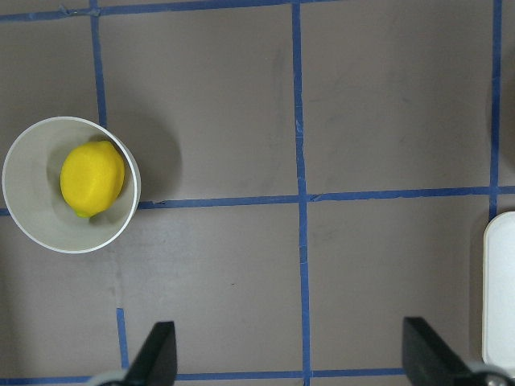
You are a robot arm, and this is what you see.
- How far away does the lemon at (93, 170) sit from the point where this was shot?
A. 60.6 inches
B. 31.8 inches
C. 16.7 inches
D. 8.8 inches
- C
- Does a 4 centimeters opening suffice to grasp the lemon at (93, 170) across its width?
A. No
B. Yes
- A
